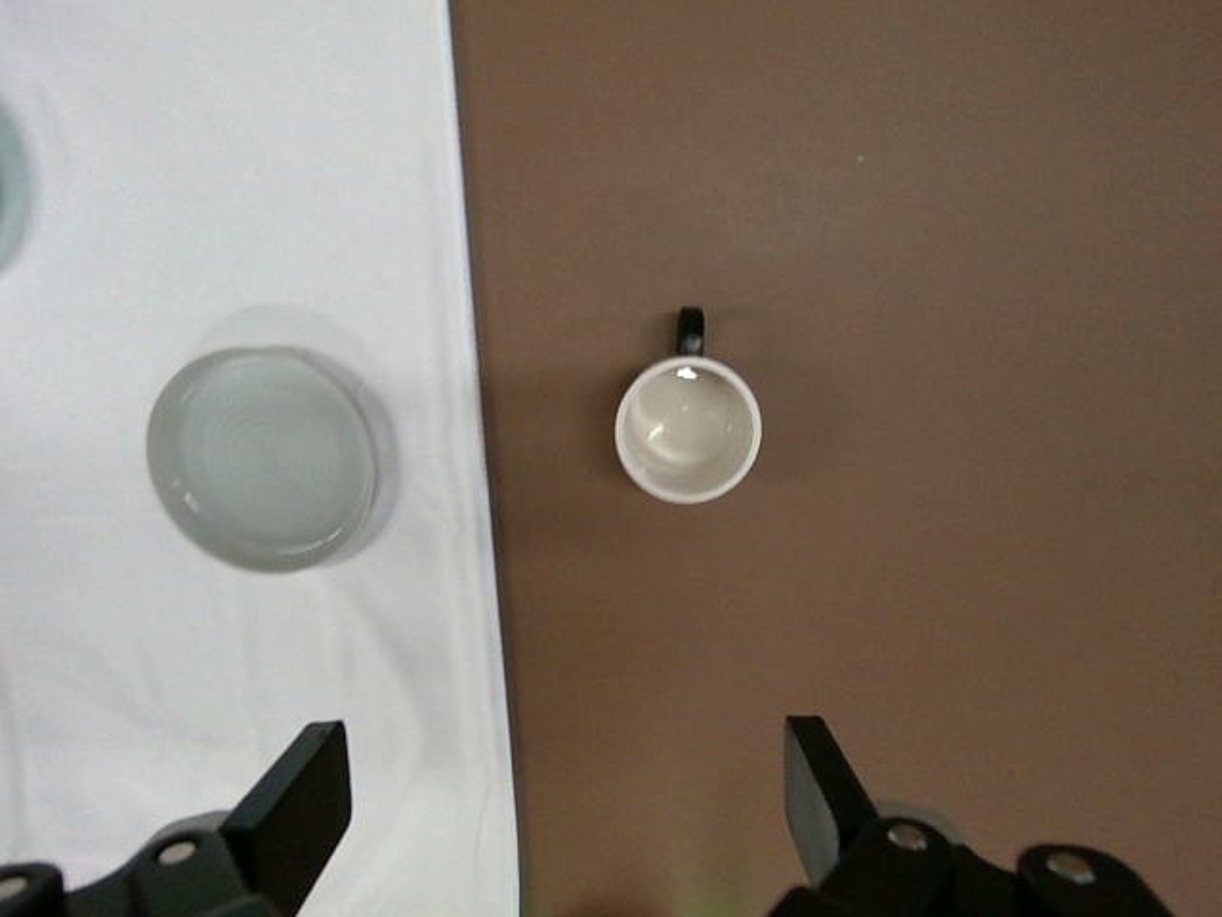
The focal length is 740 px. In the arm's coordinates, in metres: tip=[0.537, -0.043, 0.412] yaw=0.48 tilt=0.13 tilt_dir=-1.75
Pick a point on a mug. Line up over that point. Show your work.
Mug: at (688, 432)
Spot straight below the gripper: (638, 423)
Gap right in the image ~ 0.038 m
Gap up in the image ~ -0.009 m
Image right, in the arm's axes = (cos(yaw), sin(yaw)) = (cos(0.48), sin(0.48)) = (0.887, 0.462)
Image up, in the arm's axes = (-sin(yaw), cos(yaw)) = (-0.462, 0.887)
Move = gap right * image right + gap up * image up = 0.038 * (0.887, 0.462) + (-0.009) * (-0.462, 0.887) = (0.038, 0.010) m
New position = tip + move = (0.537, -0.043) + (0.038, 0.010) = (0.575, -0.033) m
Distance to move = sqrt(0.038**2 + 0.010**2) = 0.039 m
Lined up already (within 0.02 m)? 0.039 >= 0.02, so no
